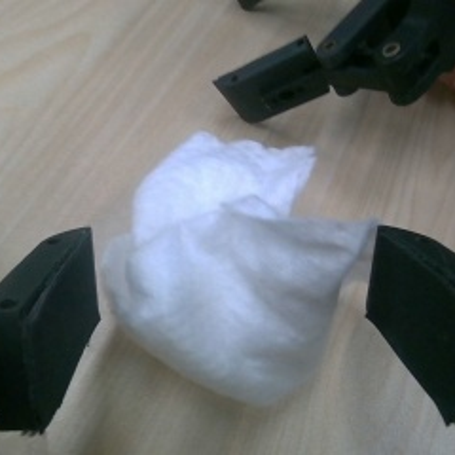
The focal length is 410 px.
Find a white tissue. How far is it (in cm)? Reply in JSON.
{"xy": [224, 272], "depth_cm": 9.6}
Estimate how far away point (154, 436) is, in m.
0.118
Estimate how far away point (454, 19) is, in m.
0.127
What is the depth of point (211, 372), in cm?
9.3
